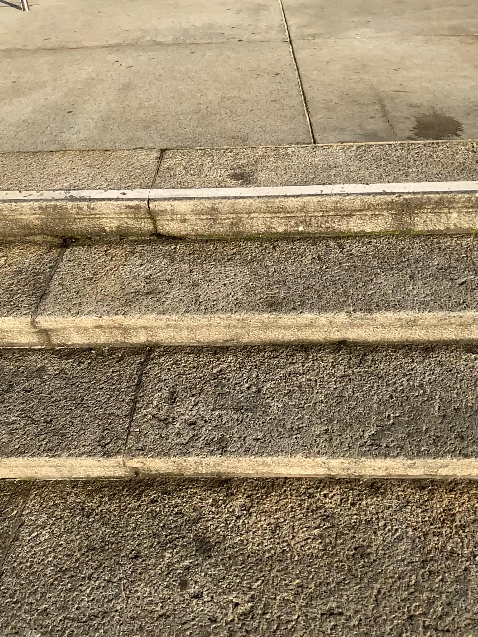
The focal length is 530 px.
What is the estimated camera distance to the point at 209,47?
279cm

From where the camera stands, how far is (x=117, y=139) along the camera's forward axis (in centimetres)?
179

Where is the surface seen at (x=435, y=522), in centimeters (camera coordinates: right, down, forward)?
(42, 45, 112)

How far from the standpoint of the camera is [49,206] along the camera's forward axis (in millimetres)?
1446

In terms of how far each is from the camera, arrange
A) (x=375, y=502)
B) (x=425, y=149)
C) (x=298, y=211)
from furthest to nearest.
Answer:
(x=425, y=149)
(x=298, y=211)
(x=375, y=502)

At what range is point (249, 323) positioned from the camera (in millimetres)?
1272

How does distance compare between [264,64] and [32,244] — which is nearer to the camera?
[32,244]

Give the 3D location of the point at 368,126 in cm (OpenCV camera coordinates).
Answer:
(44, -62, 178)

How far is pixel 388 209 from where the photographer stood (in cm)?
144

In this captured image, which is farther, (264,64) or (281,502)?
(264,64)

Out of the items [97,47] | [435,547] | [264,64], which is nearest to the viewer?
[435,547]

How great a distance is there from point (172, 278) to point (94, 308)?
0.22 meters

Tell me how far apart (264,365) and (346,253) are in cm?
40

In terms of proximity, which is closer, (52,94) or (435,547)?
(435,547)

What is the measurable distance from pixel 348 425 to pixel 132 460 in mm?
476

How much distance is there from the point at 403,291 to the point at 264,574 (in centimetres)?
73

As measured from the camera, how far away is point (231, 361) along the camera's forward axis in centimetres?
133

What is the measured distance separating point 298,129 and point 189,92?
24.8 inches

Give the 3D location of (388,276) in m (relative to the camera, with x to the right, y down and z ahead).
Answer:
(0.39, -0.09, 1.37)

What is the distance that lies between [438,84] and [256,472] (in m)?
1.75

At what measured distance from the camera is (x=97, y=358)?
4.47 feet

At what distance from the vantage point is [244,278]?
4.51ft

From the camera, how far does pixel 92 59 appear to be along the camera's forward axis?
8.81ft
